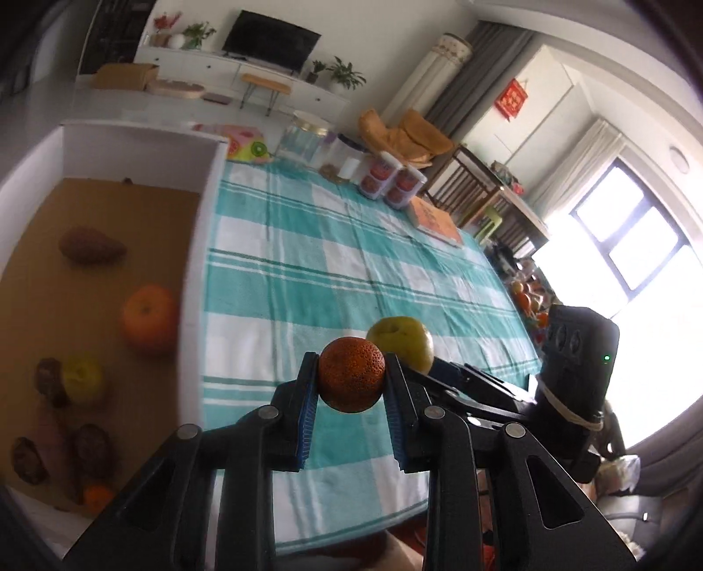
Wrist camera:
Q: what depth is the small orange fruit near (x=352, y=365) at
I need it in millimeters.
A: 103 mm
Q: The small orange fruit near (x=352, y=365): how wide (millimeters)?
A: 26 mm
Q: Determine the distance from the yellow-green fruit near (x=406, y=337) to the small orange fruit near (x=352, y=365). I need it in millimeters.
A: 80 mm
